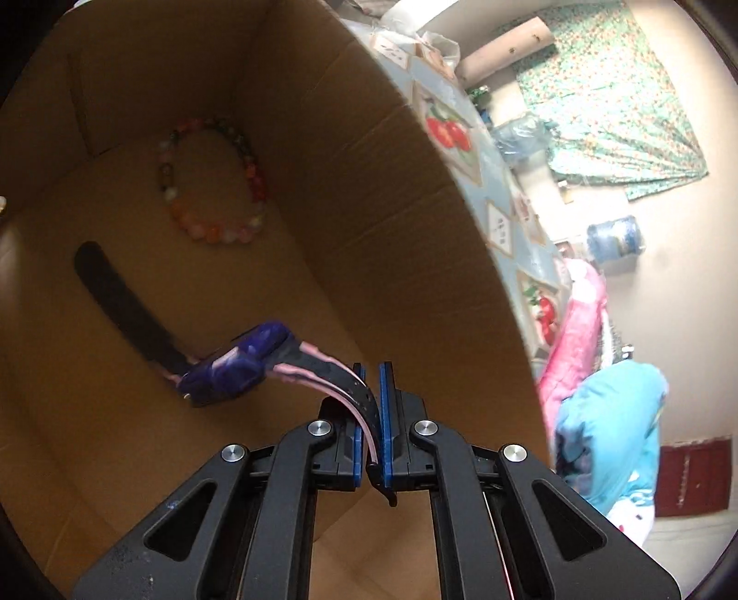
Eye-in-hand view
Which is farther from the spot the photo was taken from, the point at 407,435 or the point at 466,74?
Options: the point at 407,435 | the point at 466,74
the point at 466,74
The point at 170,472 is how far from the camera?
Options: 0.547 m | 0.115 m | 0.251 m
0.115 m
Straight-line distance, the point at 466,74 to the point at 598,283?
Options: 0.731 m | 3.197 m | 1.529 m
1.529 m
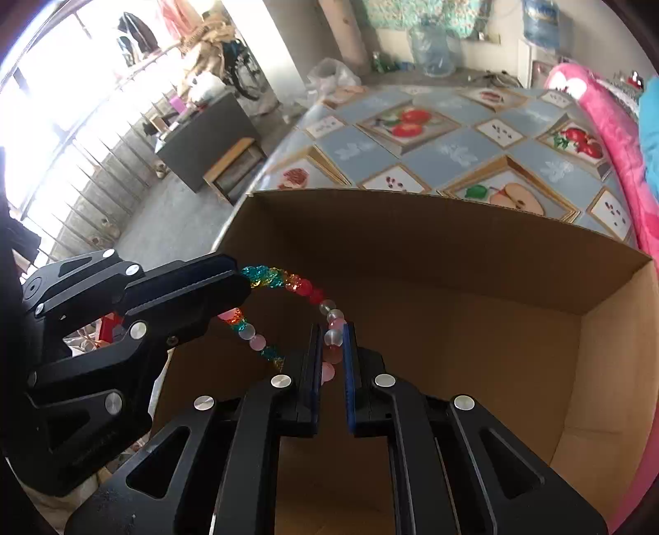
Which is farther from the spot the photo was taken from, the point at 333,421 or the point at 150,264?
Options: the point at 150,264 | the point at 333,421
the point at 150,264
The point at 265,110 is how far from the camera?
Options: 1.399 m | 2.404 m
1.399 m
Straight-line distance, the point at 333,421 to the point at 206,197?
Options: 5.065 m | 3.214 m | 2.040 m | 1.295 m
1.295 m
